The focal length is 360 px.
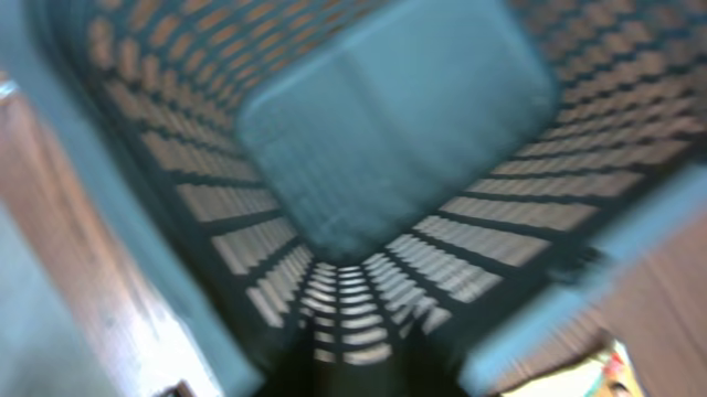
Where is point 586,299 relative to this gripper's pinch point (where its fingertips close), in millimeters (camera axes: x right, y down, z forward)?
(123, 19, 93)

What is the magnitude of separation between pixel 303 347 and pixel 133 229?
124 mm

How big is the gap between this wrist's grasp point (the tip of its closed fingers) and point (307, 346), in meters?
0.021

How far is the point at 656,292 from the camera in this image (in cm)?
47.6

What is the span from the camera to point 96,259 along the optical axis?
0.417 m

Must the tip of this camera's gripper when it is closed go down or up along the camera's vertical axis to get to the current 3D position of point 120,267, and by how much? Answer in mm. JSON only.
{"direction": "down", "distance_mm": 46}

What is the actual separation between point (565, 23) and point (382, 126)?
22.8cm

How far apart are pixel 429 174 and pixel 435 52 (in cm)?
15.1

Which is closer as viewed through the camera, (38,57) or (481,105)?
(38,57)

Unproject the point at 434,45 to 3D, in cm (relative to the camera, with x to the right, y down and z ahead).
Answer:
(9.7, -18.9, 43.7)

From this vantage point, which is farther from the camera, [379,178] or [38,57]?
[379,178]

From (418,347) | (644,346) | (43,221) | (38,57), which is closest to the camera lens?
(418,347)

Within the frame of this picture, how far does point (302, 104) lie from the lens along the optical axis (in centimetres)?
42.5

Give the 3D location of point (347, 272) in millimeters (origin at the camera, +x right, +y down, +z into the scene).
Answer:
(-9, 80, 391)

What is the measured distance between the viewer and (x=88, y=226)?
1.370ft

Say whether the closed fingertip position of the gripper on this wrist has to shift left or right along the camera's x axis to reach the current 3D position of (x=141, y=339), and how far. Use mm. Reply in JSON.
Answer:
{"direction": "left", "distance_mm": 249}

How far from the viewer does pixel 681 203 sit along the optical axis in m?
0.192

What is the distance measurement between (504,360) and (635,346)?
1.405 feet

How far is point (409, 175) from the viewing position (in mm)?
431

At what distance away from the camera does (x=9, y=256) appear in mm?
887

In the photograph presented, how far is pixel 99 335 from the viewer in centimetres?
41.3

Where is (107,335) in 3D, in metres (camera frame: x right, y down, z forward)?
(-0.288, 0.159, 0.413)

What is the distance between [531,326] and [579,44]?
1.153ft

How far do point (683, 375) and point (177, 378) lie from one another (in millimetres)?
646

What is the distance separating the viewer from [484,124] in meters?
0.439

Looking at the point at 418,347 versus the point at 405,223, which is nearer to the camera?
the point at 418,347

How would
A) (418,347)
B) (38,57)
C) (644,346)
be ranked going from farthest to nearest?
(644,346), (38,57), (418,347)
